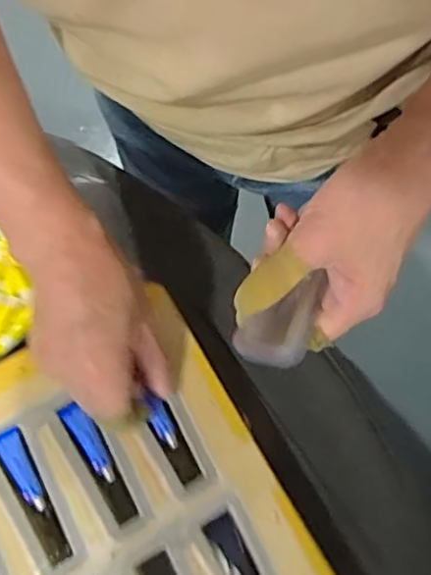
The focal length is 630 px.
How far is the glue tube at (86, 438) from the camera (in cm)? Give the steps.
Endpoints: (67, 404), (114, 481)
Physical size ≈ 6.3 cm
Size in pixels = √((114 - 67)² + (481 - 404)²) = 90 px
Depth = focal length · physical size / size in pixels = 630 · 6.3 / 90 = 44.1 cm
